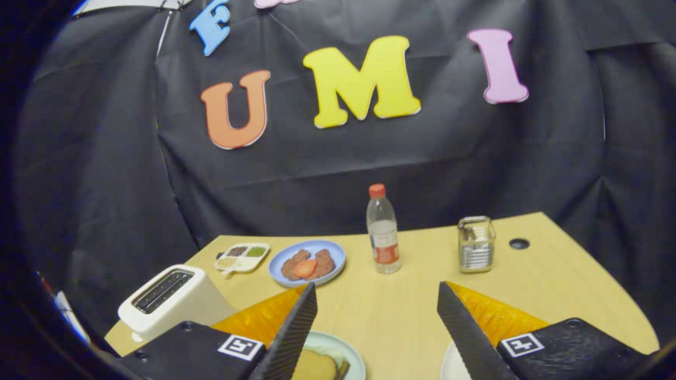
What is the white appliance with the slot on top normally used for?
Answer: Toasting bread
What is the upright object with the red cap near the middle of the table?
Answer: A clear plastic bottle
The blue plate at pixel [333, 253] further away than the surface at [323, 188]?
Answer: No
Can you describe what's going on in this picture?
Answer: A two-fingered gripper with dark jaws and orange inner pads reaches over a light wooden table set with plates of food and other kitchen items. Black fabric hangs behind the table, decorated with big colourful letters.
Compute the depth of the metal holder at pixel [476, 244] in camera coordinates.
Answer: Around 0.458 meters.
